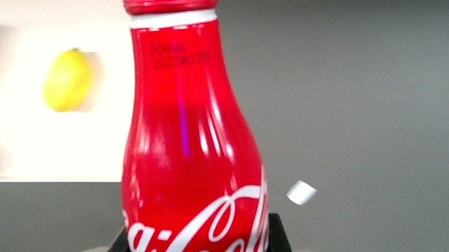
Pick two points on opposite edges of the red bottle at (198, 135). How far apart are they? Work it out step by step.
Actual span ≈ 3.9 cm
Edge pixels: (129, 136), (251, 135)
Span in pixels = √((251 − 129)² + (136 − 135)²) = 122 px
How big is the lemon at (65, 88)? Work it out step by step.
Actual span ≈ 7.8 cm
Edge pixels: (57, 110), (80, 51)
Span in pixels = √((80 − 57)² + (110 − 51)²) = 63 px
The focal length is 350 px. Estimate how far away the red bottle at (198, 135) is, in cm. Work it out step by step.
Depth = focal length × actual span ÷ span in pixels = 350 × 3.9 ÷ 122 = 11.2 cm
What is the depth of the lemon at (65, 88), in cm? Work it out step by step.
Depth = focal length × actual span ÷ span in pixels = 350 × 7.8 ÷ 63 = 43.3 cm
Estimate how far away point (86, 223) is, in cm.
49.0
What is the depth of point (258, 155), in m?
0.117
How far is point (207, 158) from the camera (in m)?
0.103
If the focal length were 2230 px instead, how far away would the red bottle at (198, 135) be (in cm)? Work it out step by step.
Depth = focal length × actual span ÷ span in pixels = 2230 × 3.9 ÷ 122 = 71.3 cm
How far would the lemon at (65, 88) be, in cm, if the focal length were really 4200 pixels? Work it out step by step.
Depth = focal length × actual span ÷ span in pixels = 4200 × 7.8 ÷ 63 = 520.0 cm
